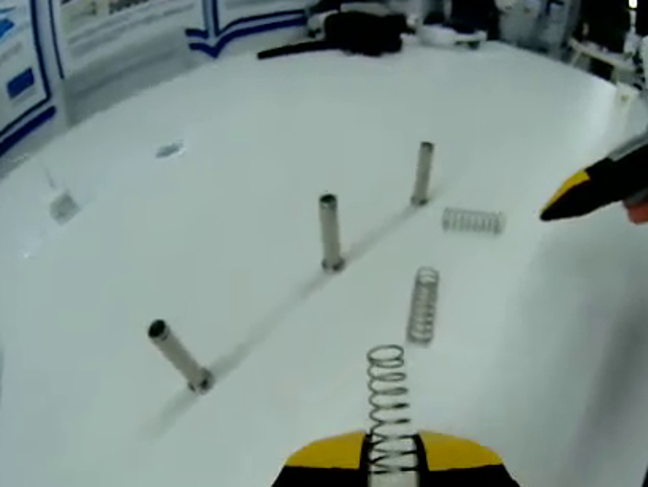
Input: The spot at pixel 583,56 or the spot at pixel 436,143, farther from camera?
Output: The spot at pixel 583,56.
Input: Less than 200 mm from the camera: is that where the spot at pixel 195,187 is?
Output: No.
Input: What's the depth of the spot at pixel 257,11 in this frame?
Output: 1912 mm.
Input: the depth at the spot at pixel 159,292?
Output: 240 mm.
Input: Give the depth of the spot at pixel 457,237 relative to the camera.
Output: 257 mm.
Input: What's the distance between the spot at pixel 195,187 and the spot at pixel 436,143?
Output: 284 mm.
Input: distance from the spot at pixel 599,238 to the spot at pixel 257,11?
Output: 2442 mm.
